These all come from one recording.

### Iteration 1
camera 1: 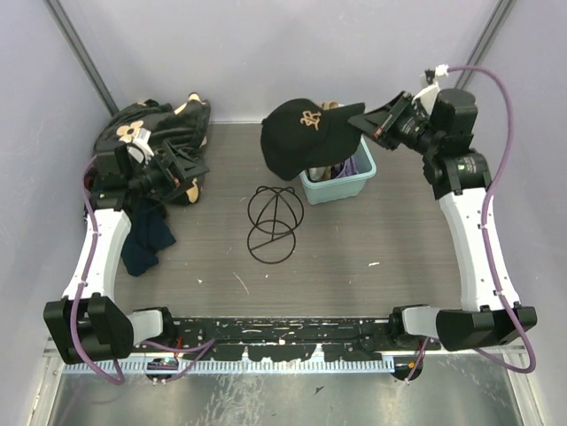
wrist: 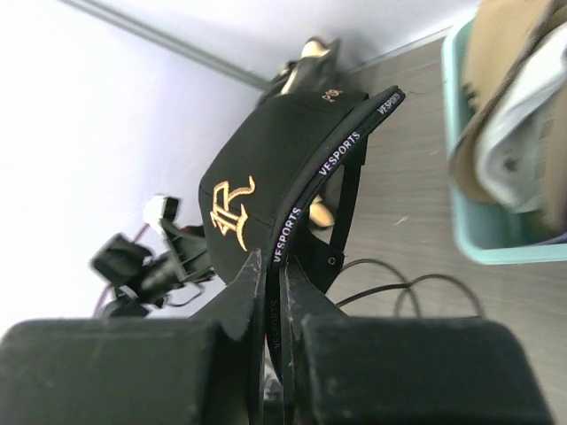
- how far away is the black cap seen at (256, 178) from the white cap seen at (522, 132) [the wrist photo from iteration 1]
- 26.1 centimetres
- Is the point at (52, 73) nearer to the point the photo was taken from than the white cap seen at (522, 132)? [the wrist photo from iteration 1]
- no

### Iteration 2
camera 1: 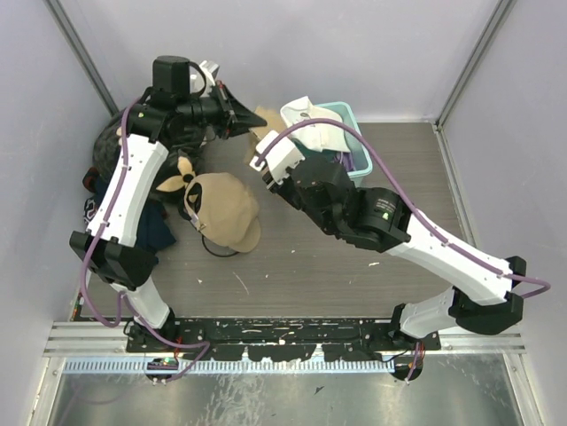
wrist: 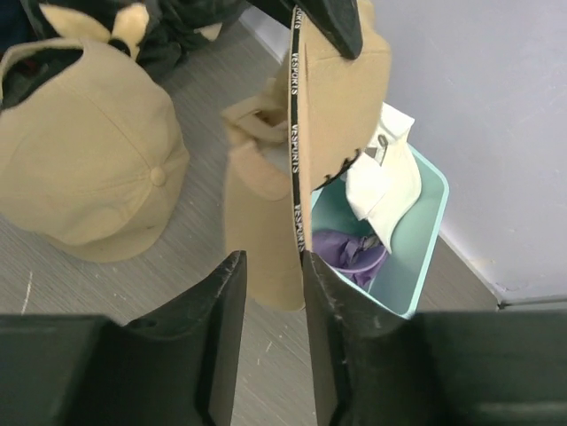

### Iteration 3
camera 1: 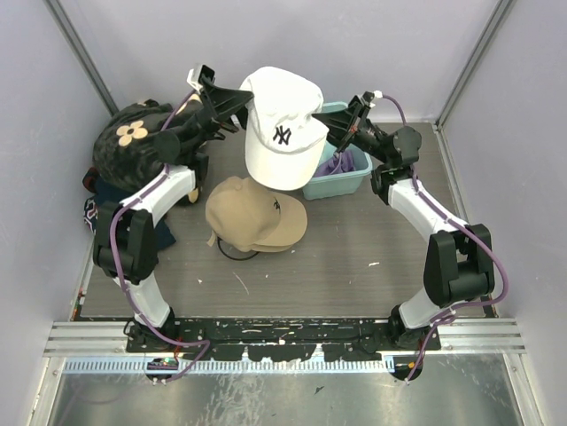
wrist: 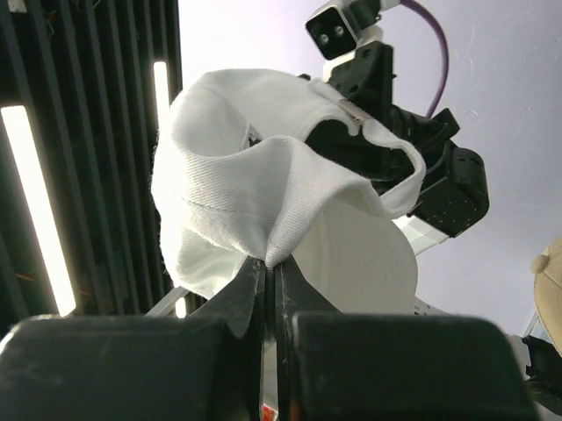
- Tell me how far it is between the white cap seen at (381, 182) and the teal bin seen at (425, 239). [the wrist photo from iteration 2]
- 14.0 centimetres
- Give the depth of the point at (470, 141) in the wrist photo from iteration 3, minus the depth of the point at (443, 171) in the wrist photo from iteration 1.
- 15.3 centimetres
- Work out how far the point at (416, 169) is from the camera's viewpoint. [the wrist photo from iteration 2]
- 59.7 centimetres
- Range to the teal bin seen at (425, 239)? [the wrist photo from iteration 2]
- 55.0 centimetres
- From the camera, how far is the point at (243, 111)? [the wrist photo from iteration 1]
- 96.3 centimetres
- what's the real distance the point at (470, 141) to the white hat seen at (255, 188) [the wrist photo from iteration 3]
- 72.2 centimetres
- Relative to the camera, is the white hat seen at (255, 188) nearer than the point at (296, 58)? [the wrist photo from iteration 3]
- yes
